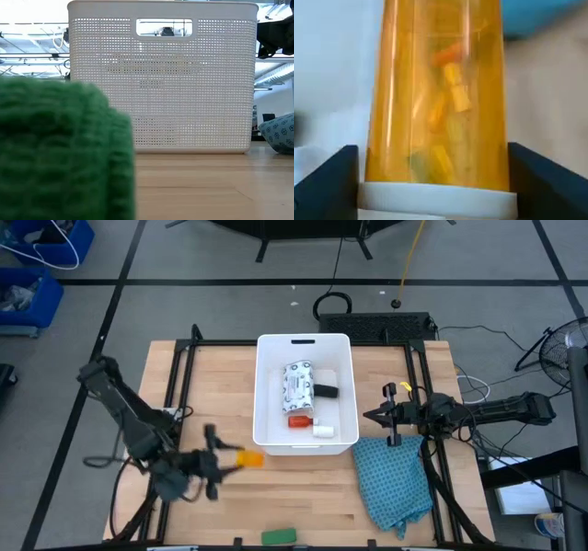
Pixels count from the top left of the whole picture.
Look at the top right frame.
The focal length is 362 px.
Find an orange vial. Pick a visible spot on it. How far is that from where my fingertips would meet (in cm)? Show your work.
Where the fingertips would meet: pixel (428, 157), depth ≈ 11.0 cm
Orange vial: pixel (444, 84), depth ≈ 9.8 cm
Ahead = object depth - fingertip depth = 9.8 - 11.0 = -1.2 cm
Right of the fingertips ≈ 0.3 cm
Down from the fingertips ≈ -2.2 cm
Straight-line distance = √(ahead² + right² + down²) = √((-1.2)² + 0.3² + (-2.2)²) = 2.5 cm
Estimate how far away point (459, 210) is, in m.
0.085
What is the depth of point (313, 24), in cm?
41.8
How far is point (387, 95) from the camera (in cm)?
10.5
